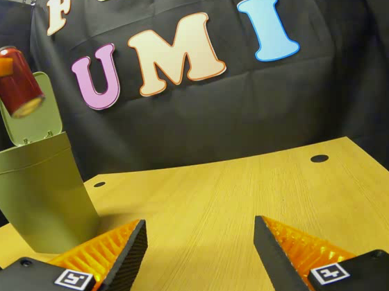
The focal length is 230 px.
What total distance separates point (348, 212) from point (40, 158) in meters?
0.581

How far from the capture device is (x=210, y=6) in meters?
0.732

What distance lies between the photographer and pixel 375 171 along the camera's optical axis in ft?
1.359

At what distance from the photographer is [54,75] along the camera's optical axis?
1046 millimetres

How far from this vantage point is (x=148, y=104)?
3.002 feet

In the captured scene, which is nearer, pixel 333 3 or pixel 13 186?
pixel 13 186

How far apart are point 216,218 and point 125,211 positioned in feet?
0.941

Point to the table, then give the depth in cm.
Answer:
(239, 195), 54.3 cm

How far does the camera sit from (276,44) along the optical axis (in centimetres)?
69.3

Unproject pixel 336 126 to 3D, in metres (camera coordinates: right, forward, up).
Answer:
(0.507, 0.702, 0.075)

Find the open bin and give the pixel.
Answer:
(38, 195)

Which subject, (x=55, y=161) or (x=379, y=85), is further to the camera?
(x=379, y=85)

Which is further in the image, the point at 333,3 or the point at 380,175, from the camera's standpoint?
the point at 333,3

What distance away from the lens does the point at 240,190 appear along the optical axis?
56.7 cm

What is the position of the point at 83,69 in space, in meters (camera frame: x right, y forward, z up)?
(-0.556, 0.987, 0.429)

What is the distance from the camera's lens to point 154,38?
0.832m

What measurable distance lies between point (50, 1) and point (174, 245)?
162.7cm

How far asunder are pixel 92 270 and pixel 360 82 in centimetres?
90.7

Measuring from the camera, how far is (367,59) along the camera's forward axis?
1.968 ft
